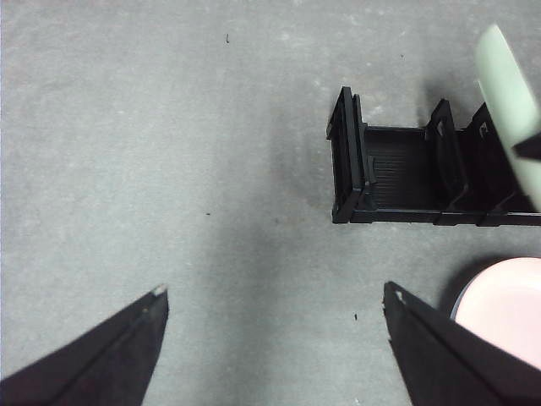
Depth reading at the spot at pixel x=496, y=240 (m)? 0.421 m
Depth reading at the spot at pixel x=97, y=352 (m)? 0.084 m
Depth reading at the green plate located at x=511, y=94 (m)? 0.302 m
Depth reading at the spot at pixel x=251, y=286 (m)? 0.378 m
Depth reading at the spot at pixel x=150, y=335 (m)? 0.107 m
Depth reading at the spot at pixel x=294, y=308 (m)? 0.373 m
need distance the spot at pixel x=150, y=335 to the green plate located at x=511, y=94
Report lengths in m. 0.317 m
From where the camera stands, is the spot at pixel x=210, y=238 or the spot at pixel x=171, y=390 closer? the spot at pixel x=171, y=390
